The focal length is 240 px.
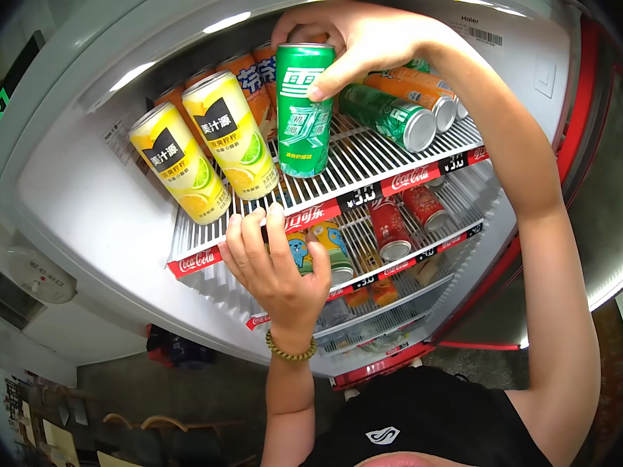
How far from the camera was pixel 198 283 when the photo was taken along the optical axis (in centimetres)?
28.5

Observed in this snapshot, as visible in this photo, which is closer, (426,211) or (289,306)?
(289,306)

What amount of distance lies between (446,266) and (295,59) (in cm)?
66.8

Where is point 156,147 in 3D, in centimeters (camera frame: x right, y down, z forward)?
(-14.1, -8.0, 17.5)

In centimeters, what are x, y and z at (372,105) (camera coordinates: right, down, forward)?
(7.6, -15.7, 25.6)

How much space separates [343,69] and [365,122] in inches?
5.19

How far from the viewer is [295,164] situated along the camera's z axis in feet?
0.829

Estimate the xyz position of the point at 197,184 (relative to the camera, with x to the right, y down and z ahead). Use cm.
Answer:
(-11.7, -5.1, 22.4)

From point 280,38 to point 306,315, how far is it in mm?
295

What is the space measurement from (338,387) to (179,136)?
1.304m

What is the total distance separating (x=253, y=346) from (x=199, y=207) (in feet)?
0.875

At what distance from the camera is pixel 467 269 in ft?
1.809

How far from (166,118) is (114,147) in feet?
0.315

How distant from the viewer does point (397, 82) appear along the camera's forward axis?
0.278 m

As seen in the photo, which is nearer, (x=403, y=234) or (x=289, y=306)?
(x=289, y=306)

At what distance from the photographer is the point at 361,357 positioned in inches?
43.11

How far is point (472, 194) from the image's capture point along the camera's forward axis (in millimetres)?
418

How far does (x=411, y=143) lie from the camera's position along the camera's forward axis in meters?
0.235

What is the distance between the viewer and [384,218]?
401 mm

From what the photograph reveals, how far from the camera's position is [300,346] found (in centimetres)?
28.3
